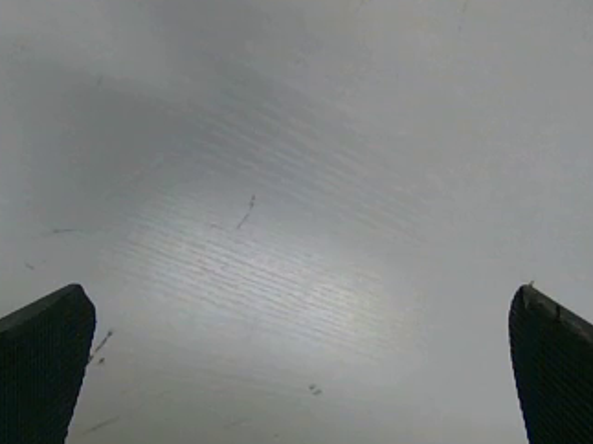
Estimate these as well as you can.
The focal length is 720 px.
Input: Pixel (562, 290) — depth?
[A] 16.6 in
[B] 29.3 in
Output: A
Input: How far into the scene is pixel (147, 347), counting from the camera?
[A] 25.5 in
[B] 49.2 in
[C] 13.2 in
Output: C
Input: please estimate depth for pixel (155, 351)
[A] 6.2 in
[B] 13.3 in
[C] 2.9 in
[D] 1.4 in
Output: B
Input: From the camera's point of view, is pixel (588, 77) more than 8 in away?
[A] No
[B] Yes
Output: B
